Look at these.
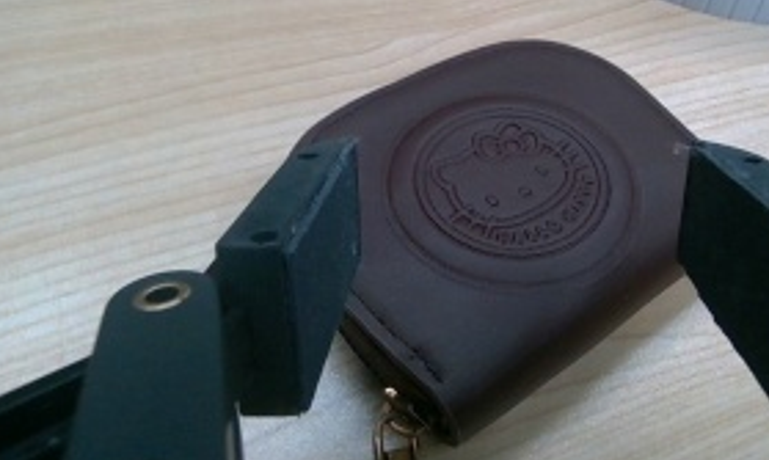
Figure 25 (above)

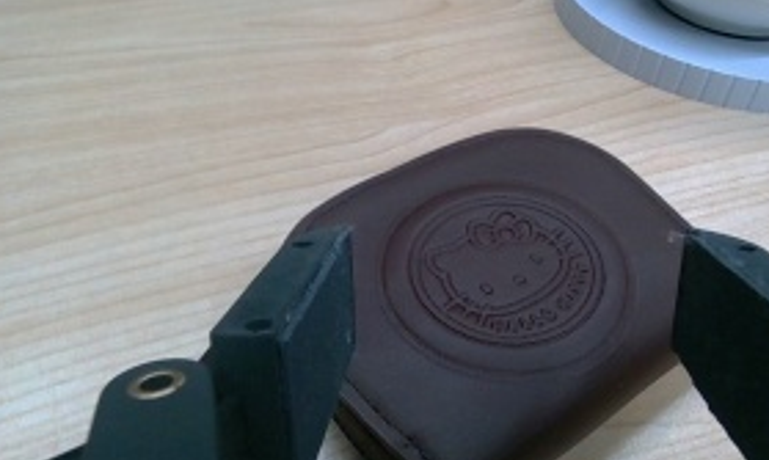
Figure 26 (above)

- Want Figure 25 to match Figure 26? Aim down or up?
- Up.
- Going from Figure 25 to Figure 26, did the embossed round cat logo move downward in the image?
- Yes.
